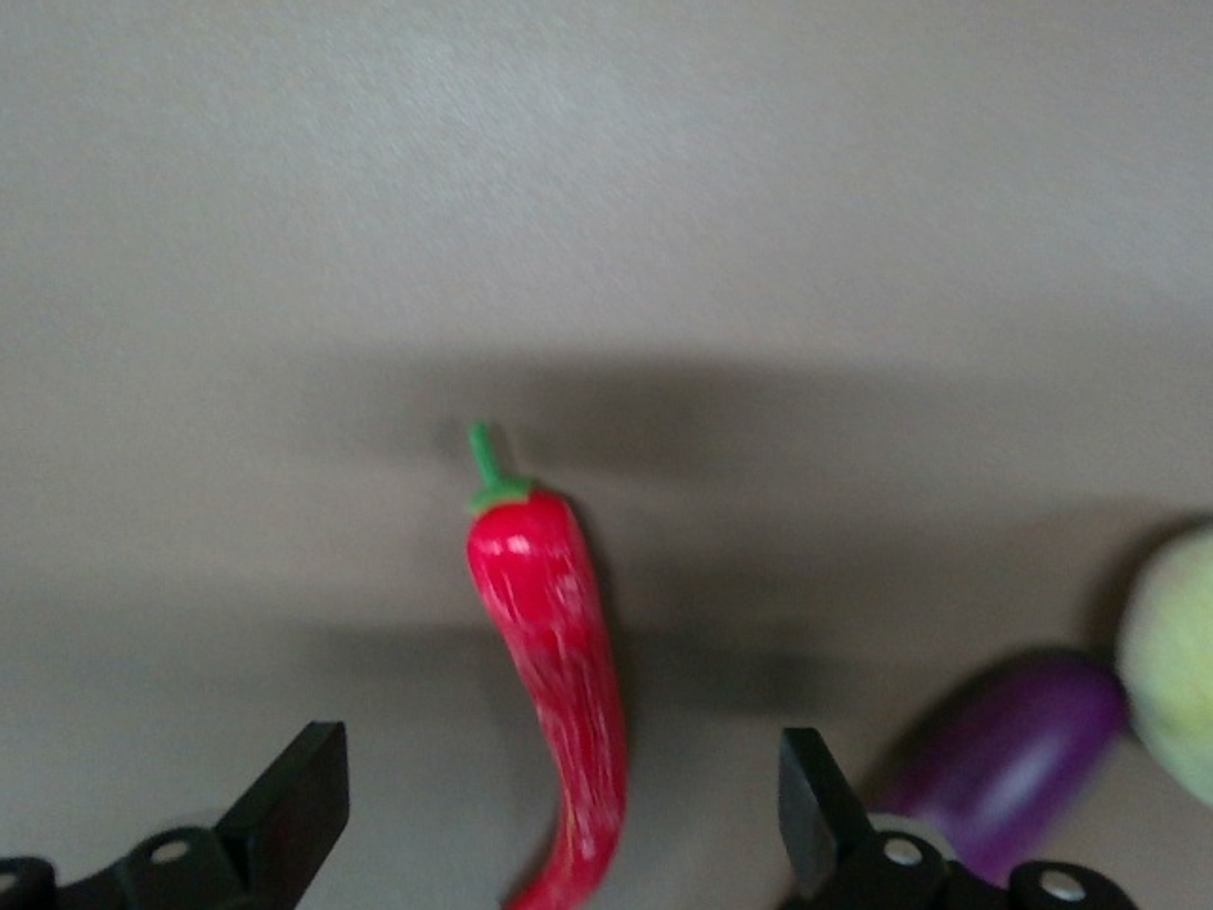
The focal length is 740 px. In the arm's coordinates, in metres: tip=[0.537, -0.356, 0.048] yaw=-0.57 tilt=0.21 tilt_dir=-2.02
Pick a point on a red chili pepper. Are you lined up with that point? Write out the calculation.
Red chili pepper: at (554, 662)
Going straight down, the gripper lands at: (570, 660)
Gap right in the picture: about -0.004 m
Gap up in the picture: about 0.000 m
Picture right, in the arm's axes = (cos(yaw), sin(yaw)) = (cos(-0.57), sin(-0.57)) = (0.842, -0.540)
Picture up, in the arm's axes = (-sin(yaw), cos(yaw)) = (0.540, 0.842)
Move = gap right * picture right + gap up * picture up = -0.004 * (0.842, -0.540) + 0.000 * (0.540, 0.842) = (-0.003, 0.002) m
Goal = tip + move = (0.537, -0.356) + (-0.003, 0.002) = (0.534, -0.354) m
Length of the move = sqrt((-0.003)^2 + 0.002^2) = 0.004 m
Lined up (within 0.02 m)? 0.004 < 0.02, so yes
